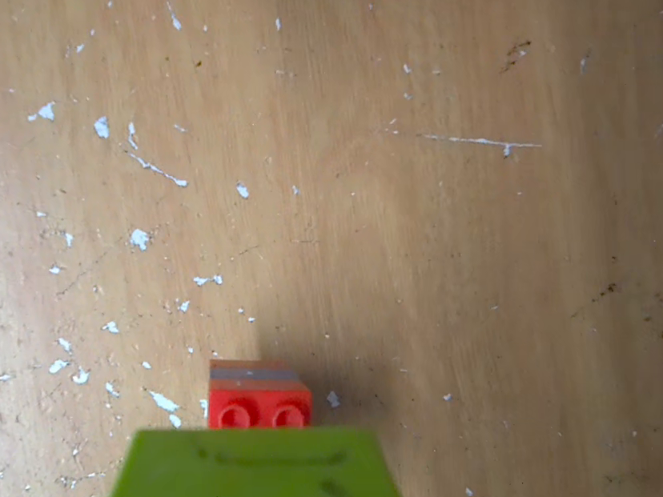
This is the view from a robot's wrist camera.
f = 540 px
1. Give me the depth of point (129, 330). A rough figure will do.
approx. 24 centimetres
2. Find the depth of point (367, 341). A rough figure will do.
approx. 27 centimetres
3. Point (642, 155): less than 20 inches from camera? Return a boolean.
true
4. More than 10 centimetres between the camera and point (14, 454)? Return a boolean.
true
